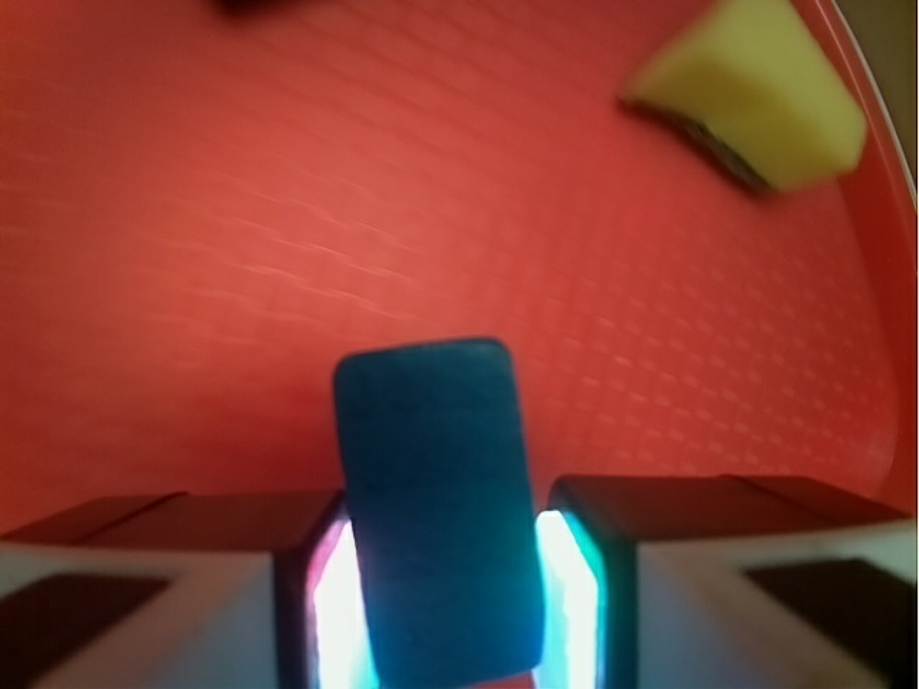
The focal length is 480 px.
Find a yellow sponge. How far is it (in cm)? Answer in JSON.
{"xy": [754, 94], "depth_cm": 10.8}
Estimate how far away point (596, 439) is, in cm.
12.7
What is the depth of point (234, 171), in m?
0.101
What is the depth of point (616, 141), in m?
0.126
